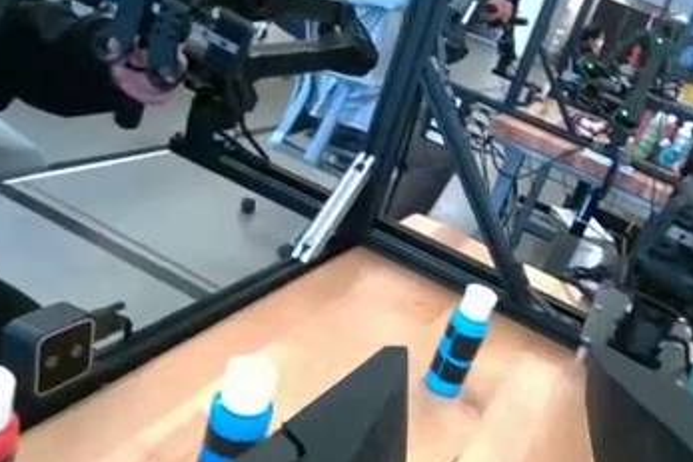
The distance from the fingertips to the blue paint bottle at pixel [472, 319] is forty-four centimetres.
